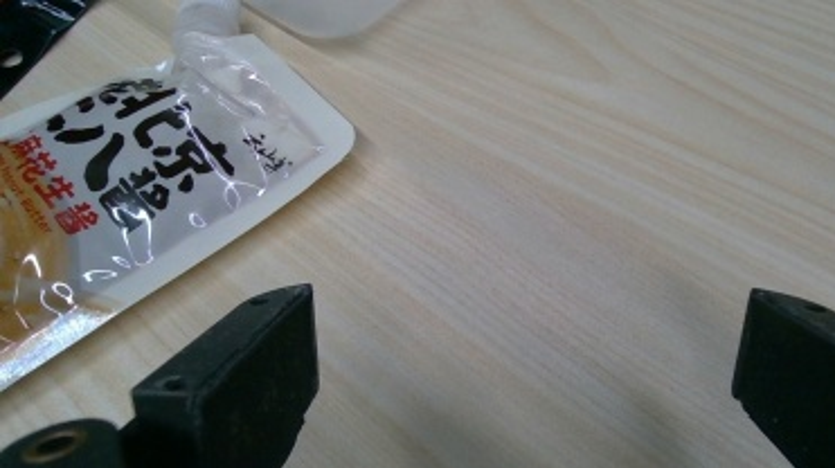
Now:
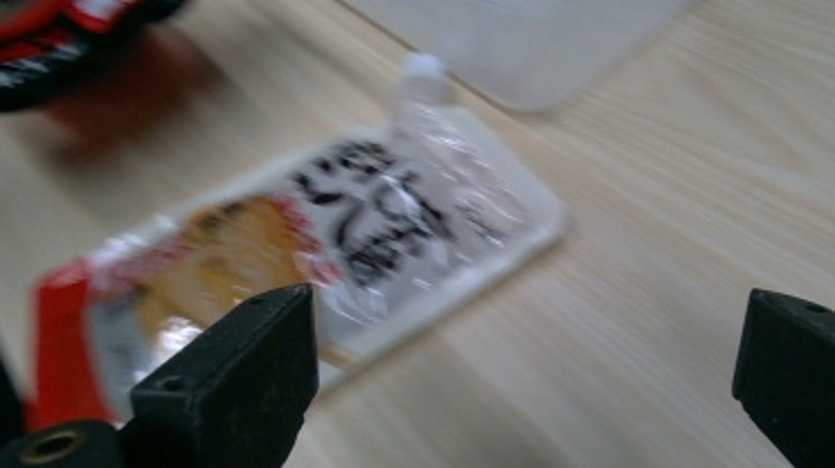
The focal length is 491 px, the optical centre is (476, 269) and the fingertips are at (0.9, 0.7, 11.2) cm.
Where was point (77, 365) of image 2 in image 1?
out of view
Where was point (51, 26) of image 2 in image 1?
out of view
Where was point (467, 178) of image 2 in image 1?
[254, 110]
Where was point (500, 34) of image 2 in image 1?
out of view
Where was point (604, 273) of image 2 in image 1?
[400, 195]
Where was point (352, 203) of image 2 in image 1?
[112, 140]
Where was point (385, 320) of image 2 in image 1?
[152, 262]
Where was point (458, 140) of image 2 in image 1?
[243, 70]
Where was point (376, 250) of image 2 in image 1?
[139, 188]
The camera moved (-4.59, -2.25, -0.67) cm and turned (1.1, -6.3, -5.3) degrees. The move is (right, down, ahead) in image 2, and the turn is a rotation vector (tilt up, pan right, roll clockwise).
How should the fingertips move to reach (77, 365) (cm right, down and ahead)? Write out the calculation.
Same point in image 1: out of view, so can't triangulate
Depth by eye ~ 14.3 cm
Right of the camera ~ -11.8 cm
Down from the camera ~ 2.8 cm
Offset = (right, down, depth) - fingertips = (-11.8, 2.8, 14.3) - (0.9, 0.7, 11.2) = (-12.7, 2.1, 3.1) cm
Between the fingers? no
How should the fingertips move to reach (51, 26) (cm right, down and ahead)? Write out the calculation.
Same point in image 1: out of view, so can't triangulate
Depth by eye ~ 17.6 cm
Right of the camera = (x - centre x) * depth / focal length = (51 - 476) * 17.6 / 491 = -15.2 cm
Down from the camera = (y - centre y) * depth / focal length = (26 - 269) * 17.6 / 491 = -8.7 cm
Offset = (right, down, depth) - fingertips = (-15.2, -8.7, 17.6) - (0.9, 0.7, 11.2) = (-16.1, -9.4, 6.4) cm
Between the fingers? no
